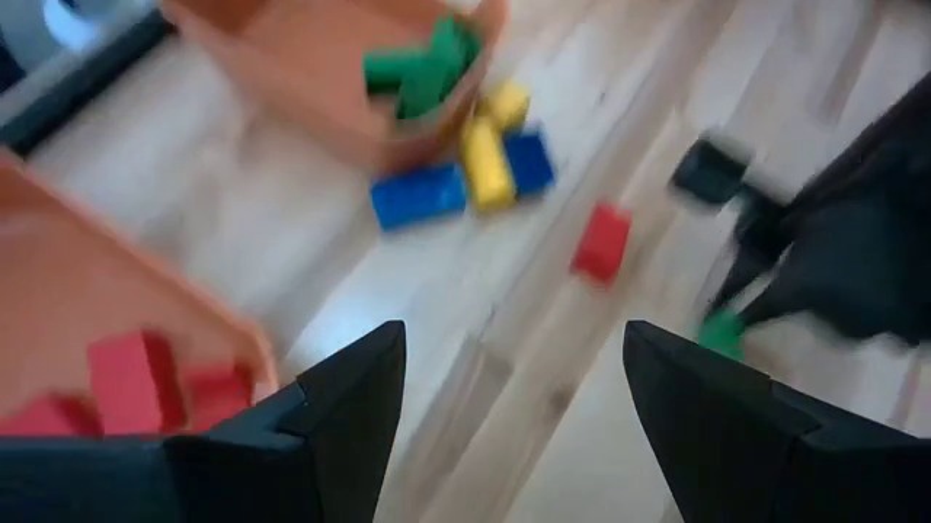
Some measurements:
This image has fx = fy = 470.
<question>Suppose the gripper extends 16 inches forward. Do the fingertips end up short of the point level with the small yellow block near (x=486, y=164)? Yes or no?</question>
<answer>no</answer>
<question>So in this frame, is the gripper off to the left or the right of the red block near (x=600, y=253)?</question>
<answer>left</answer>
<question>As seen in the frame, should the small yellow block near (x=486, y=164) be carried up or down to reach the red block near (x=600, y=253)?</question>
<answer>down</answer>
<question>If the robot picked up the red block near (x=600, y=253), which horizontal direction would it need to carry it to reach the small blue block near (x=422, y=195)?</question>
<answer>left</answer>
